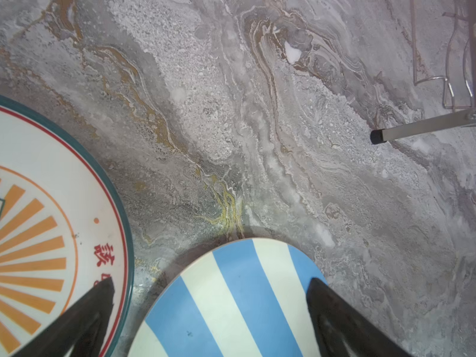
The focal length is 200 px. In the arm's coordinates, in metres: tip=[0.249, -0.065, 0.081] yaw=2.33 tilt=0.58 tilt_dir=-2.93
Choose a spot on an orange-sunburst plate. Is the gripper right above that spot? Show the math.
Orange-sunburst plate: pixel (19, 216)
Going straight down, the gripper lands at: (178, 244)
Offset right in the image ≈ -0.101 m
Offset up in the image ≈ 0.028 m
Image right, in the arm's axes = (cos(yaw), sin(yaw)) = (cos(2.33), sin(2.33)) = (-0.688, 0.725)
Image up, in the arm's axes = (-sin(yaw), cos(yaw)) = (-0.725, -0.688)
Move = offset right × image right + offset up × image up = -0.101 × (-0.688, 0.725) + 0.028 × (-0.725, -0.688) = (0.049, -0.092) m
Goal = tip + move = (0.249, -0.065) + (0.049, -0.092) = (0.298, -0.157) m
Distance to move = √(0.049² + (-0.092)²) = 0.104 m
Lined up (within 0.02 m)? 0.104 ≥ 0.02, so no
